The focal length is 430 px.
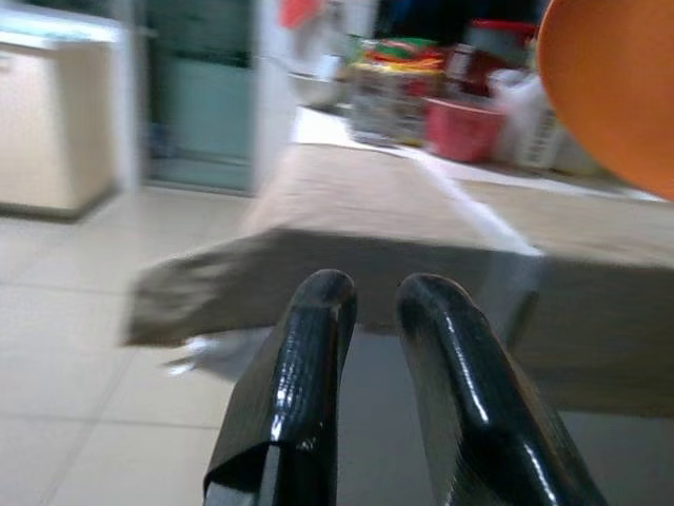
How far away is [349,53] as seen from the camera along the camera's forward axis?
2.762 feet

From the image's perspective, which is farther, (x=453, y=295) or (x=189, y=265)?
(x=189, y=265)

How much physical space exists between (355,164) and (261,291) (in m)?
0.26

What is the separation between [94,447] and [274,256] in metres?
0.88

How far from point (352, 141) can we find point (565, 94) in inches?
16.27

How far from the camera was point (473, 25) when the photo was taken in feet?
2.67

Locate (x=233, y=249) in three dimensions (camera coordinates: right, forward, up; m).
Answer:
(-0.085, 0.337, 0.004)

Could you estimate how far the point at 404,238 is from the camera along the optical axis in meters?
0.34

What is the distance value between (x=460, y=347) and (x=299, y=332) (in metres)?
0.03

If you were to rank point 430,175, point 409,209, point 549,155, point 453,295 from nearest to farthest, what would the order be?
point 453,295 → point 409,209 → point 430,175 → point 549,155

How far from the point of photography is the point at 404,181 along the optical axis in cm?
50.5

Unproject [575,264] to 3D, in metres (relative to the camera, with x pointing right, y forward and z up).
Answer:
(0.199, 0.362, -0.008)

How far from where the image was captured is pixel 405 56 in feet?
2.50

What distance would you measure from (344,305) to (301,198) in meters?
0.32

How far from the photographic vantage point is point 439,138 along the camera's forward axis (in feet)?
2.24

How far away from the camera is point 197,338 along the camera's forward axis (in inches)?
13.14

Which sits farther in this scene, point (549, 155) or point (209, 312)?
point (549, 155)

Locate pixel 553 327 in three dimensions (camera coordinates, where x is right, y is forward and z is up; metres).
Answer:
(0.195, 0.392, -0.067)

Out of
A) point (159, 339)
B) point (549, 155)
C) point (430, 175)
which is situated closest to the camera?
point (159, 339)

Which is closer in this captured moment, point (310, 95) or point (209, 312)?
point (209, 312)

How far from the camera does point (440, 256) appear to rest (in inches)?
13.55

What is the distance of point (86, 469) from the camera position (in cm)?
89.0

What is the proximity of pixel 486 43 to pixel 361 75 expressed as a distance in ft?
0.91
